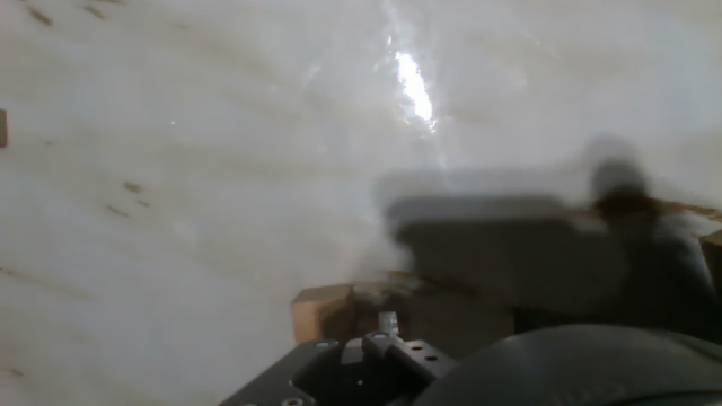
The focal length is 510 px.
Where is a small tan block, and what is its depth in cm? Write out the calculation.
Position in the image: (322, 306)
Endpoints: (292, 315), (354, 312)
Apparent size = √((354 - 292)² + (315 - 312)²) = 62 px
Real size ≈ 3.3 cm
Depth = focal length · real size / apparent size = 510 · 3.3 / 62 = 27.1 cm
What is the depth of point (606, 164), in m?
0.277
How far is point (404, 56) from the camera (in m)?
0.278
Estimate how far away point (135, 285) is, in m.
0.300
